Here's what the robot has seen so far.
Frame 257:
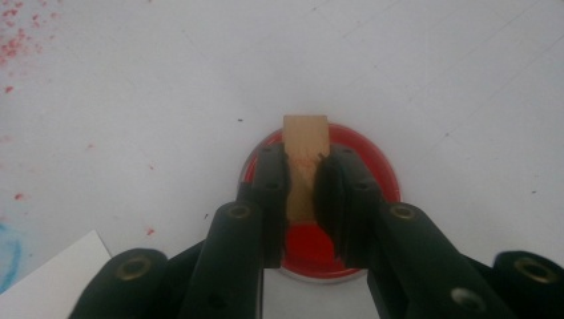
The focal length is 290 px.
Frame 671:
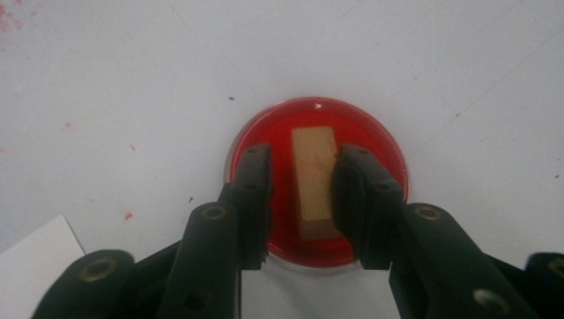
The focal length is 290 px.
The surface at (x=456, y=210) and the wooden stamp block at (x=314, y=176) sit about 81 mm from each other.
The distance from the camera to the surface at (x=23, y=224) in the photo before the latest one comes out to 143 mm.
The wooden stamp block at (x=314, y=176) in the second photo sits 96 mm from the camera.
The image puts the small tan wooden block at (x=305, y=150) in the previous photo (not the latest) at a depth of 101 mm.
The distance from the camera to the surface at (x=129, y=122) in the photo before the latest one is 164 mm.
